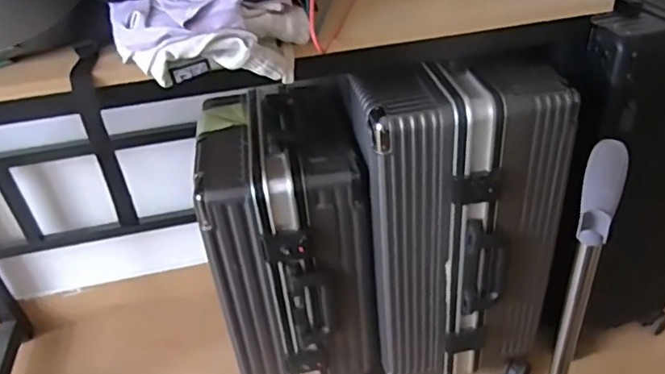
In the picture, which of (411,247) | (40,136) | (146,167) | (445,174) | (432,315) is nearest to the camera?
(445,174)

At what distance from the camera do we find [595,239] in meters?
0.418

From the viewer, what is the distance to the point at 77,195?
1.185 meters

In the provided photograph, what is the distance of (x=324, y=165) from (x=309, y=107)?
18.5cm

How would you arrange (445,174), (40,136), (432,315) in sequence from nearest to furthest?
(445,174) → (432,315) → (40,136)

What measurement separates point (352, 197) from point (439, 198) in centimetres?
13.0

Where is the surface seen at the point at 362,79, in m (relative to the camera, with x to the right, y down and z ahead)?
(0.050, -0.167, 0.902)

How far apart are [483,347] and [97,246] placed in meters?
0.845

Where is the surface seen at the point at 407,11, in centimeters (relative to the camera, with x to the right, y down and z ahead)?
(11.1, -25.2, 83.5)

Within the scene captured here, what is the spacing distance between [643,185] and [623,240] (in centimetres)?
15.7

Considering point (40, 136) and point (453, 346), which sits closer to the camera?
point (453, 346)

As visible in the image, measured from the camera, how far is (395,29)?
0.783 meters

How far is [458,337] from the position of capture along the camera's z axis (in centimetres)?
99.7

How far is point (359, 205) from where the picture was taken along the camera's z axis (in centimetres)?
86.1

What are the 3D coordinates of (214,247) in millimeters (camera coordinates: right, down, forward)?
(-174, 92, 852)

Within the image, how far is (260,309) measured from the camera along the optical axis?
0.929 m

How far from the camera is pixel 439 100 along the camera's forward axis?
77.7 centimetres

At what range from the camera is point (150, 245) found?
51.93 inches

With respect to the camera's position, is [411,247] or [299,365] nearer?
[411,247]

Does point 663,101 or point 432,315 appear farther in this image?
point 432,315

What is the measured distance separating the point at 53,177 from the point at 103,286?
31.6 cm

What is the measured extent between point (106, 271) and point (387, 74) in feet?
2.635

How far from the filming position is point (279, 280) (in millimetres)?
888
